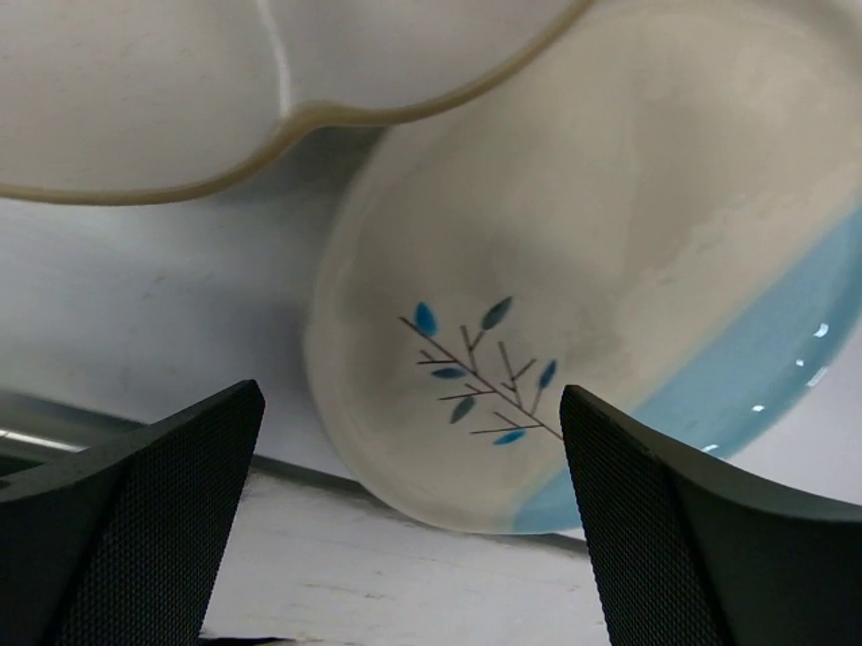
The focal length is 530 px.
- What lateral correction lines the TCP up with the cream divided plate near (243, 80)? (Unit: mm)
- 27 mm to the left, more or less.
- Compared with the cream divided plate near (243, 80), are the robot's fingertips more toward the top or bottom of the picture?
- The robot's fingertips are closer to the bottom edge than the cream divided plate near (243, 80).
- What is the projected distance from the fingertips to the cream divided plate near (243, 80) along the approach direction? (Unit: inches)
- About 0.4 in.
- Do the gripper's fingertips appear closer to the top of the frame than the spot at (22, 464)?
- Yes.
